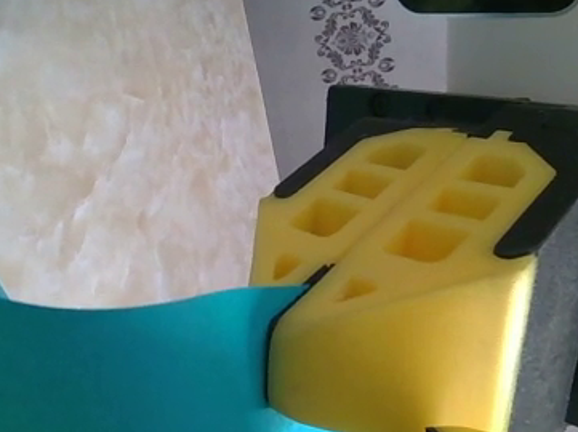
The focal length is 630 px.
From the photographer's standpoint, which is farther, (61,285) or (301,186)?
(61,285)

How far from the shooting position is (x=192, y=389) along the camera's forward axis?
7.8 cm

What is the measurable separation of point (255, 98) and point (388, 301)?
0.467 meters

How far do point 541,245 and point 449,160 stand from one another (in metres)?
0.030

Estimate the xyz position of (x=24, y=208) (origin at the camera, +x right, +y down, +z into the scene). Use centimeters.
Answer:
(-10.7, -0.3, 24.8)

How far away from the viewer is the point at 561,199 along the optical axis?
10.3 cm

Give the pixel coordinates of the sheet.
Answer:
(55, 412)

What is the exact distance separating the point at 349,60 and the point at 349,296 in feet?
1.774

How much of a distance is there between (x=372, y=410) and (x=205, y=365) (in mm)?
28

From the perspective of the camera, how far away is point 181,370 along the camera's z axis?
7.6 centimetres

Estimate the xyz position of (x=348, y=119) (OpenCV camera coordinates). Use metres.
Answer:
(0.015, -0.025, 0.165)

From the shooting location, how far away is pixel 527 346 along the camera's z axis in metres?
0.098

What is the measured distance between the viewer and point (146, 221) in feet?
1.120

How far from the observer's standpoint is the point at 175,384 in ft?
0.247

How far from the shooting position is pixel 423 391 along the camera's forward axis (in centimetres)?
9.4

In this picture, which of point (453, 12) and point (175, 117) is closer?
point (453, 12)

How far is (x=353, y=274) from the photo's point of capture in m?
0.096

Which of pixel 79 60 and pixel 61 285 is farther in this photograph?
pixel 79 60
